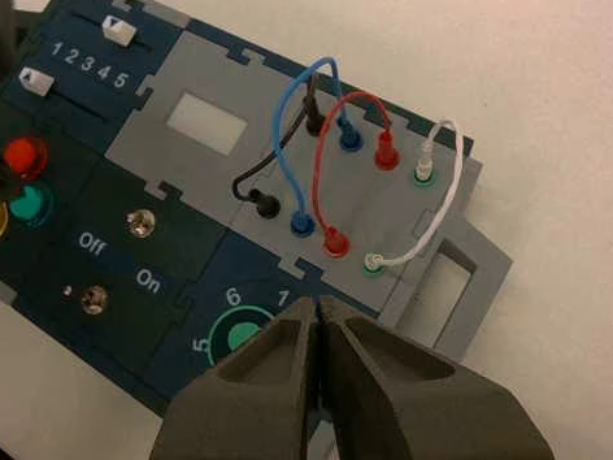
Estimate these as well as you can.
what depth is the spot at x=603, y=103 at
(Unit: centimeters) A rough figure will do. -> Roughly 37 centimeters from the viewpoint.
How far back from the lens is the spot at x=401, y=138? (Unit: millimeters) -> Estimated at 313 millimeters.
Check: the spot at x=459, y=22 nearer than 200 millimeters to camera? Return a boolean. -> False
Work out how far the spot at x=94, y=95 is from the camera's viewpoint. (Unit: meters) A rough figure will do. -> I'd say 0.36 meters.
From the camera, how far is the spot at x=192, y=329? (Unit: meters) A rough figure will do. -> Looks like 0.31 meters.
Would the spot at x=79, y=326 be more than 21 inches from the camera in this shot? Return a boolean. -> False
